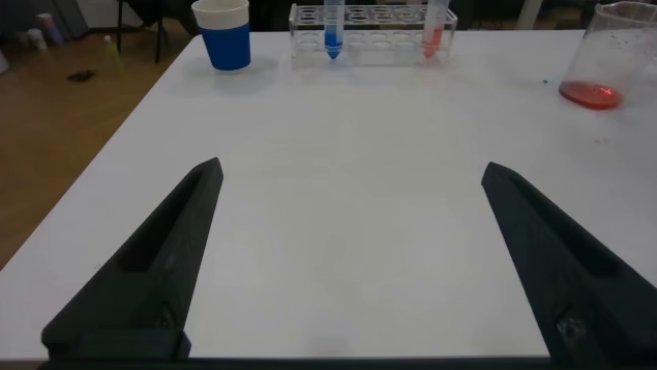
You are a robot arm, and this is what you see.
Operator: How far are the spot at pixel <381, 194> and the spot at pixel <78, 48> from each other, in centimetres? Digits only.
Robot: 307.5
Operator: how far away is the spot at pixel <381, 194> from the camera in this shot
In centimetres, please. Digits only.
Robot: 31.7
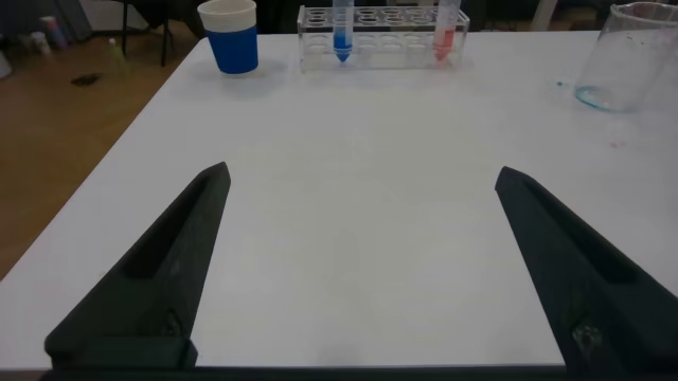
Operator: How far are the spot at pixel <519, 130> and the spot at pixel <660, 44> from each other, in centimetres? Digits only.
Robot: 16.1
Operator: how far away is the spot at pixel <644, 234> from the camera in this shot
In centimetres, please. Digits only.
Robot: 28.3
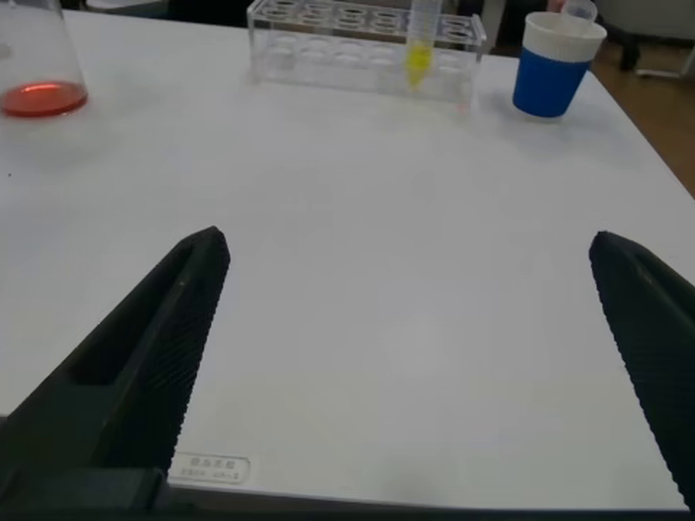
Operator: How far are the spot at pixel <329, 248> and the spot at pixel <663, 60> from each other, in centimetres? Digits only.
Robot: 353.3
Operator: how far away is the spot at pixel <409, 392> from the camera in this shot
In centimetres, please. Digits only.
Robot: 24.7
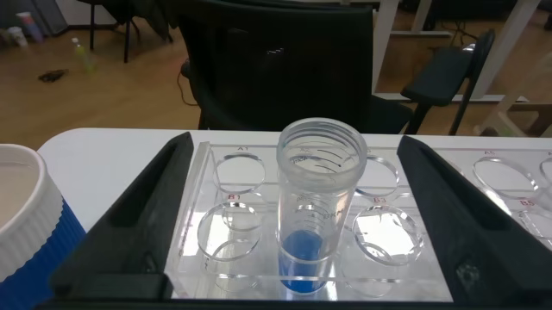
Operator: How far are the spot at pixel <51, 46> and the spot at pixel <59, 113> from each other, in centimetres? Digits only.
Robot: 106.1
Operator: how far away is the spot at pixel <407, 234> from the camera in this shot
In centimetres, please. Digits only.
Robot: 17.4
